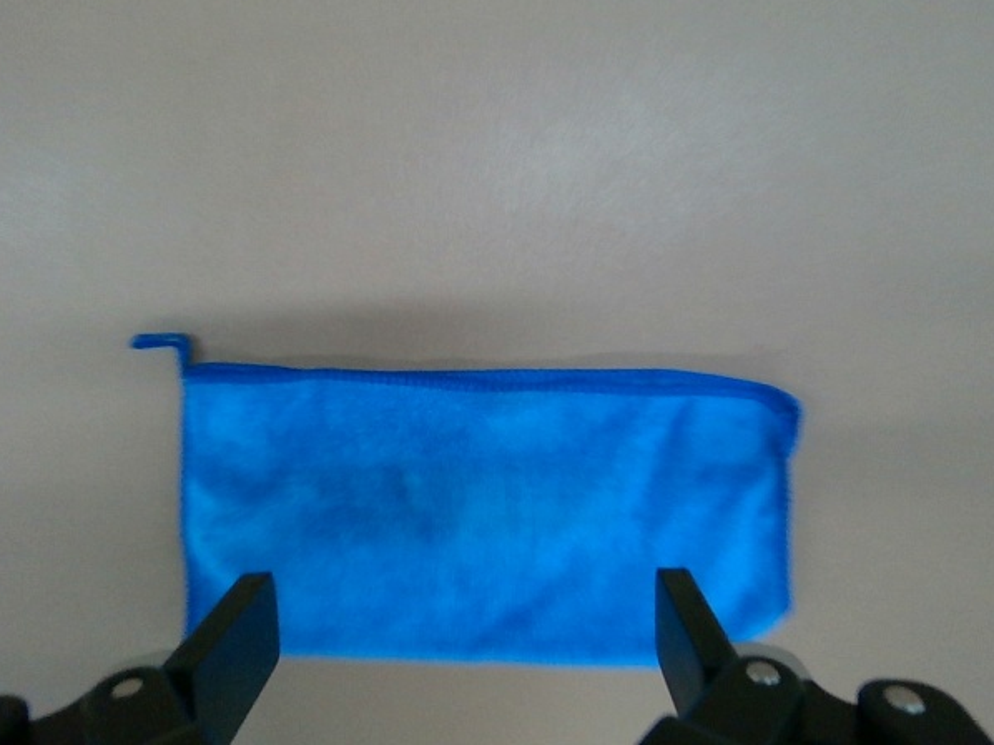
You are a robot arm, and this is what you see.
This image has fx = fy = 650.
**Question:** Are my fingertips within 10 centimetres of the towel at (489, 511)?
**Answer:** no

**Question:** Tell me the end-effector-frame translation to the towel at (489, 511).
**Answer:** right: 0.3 centimetres / down: 3.1 centimetres / forward: 13.2 centimetres

